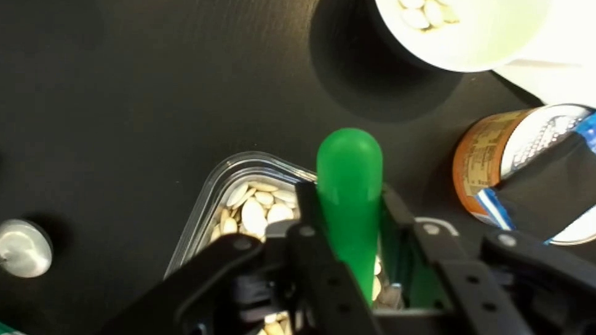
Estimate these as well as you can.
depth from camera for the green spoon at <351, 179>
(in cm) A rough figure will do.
Along the camera's viewing axis, the green spoon at <351, 179> is 15 cm out.
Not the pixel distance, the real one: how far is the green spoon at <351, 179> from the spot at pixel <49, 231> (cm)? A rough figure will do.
The straight-line distance between the green spoon at <351, 179> and the spot at pixel <49, 231> is 24 cm.
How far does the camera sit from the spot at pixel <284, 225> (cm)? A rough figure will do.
By my estimate, the spot at pixel <284, 225> is 15 cm from the camera.
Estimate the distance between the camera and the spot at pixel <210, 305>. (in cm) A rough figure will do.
Seen from the camera, the spot at pixel <210, 305> lies at a depth of 10 cm.
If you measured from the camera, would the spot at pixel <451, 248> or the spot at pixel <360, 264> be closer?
Checking the spot at pixel <451, 248> against the spot at pixel <360, 264>, the one with less depth is the spot at pixel <451, 248>.
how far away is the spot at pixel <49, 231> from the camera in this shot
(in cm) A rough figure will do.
Looking through the camera, the spot at pixel <49, 231> is about 30 cm away.
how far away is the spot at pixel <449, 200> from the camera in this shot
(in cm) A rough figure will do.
The camera's distance to the spot at pixel <449, 200> comes out to 34 cm.
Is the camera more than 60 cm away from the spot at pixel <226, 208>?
nope
